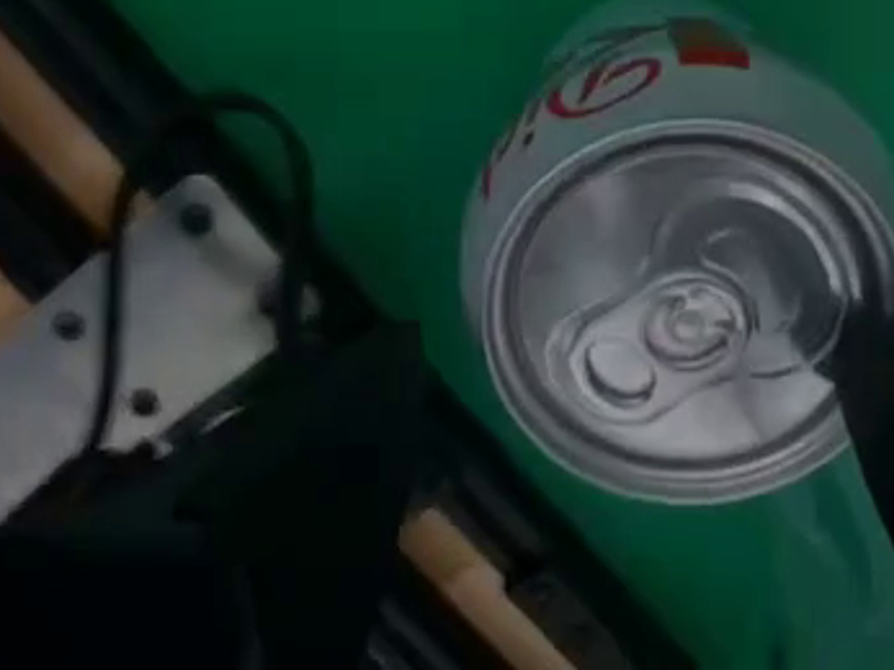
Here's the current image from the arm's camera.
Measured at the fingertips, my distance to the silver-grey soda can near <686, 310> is 0.4 inches.
